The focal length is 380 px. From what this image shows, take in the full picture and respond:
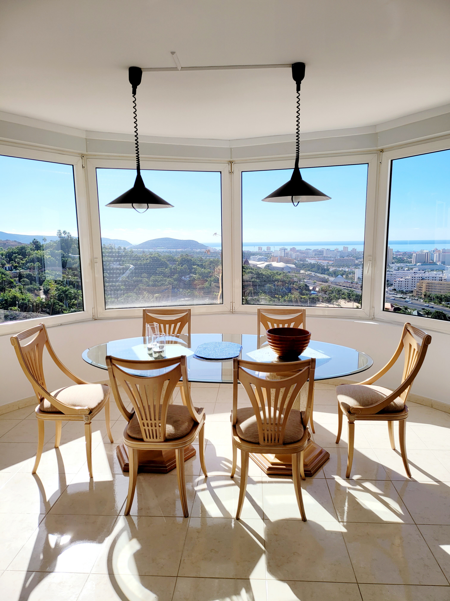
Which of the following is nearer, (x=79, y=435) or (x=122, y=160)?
(x=79, y=435)

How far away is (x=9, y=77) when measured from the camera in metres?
2.57

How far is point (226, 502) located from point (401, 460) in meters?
1.33

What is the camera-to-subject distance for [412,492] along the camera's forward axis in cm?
239

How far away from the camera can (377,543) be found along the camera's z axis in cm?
198

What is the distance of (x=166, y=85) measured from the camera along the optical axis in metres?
2.71

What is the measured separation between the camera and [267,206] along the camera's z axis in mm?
4387

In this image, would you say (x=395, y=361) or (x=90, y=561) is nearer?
(x=90, y=561)

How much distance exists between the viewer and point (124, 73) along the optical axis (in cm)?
252

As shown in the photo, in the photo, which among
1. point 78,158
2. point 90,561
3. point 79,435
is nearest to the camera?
point 90,561

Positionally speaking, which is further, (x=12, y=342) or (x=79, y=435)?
(x=79, y=435)

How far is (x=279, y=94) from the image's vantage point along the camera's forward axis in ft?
9.50

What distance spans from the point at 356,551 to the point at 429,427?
5.55 ft

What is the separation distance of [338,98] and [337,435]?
261 cm

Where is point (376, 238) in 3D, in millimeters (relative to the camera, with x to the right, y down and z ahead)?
(1593, -650, 4020)

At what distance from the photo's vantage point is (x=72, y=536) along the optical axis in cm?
204

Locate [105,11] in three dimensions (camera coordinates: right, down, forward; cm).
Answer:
(-57, -139, 184)

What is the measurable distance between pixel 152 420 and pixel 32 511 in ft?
3.07

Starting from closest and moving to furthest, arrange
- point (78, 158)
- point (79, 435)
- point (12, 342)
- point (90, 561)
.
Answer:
point (90, 561) → point (12, 342) → point (79, 435) → point (78, 158)

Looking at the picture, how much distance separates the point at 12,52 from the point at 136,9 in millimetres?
900

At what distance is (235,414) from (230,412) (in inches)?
54.9

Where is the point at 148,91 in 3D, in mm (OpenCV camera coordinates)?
(-561, -1529, 2812)

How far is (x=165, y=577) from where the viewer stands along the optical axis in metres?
1.78
